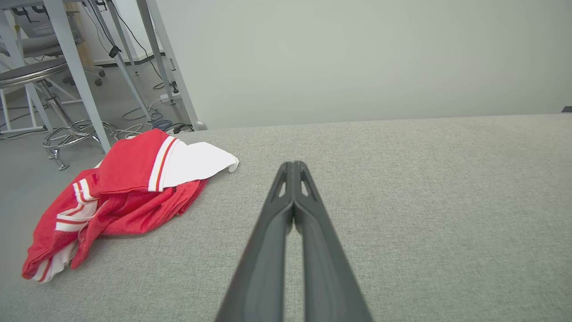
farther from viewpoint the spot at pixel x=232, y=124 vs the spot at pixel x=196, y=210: the spot at pixel x=232, y=124
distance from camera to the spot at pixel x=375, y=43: 54.2 cm
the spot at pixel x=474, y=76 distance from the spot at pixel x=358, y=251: 62.8 cm
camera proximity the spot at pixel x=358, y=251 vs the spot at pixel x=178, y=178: the spot at pixel x=358, y=251
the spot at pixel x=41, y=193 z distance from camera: 91.0 cm
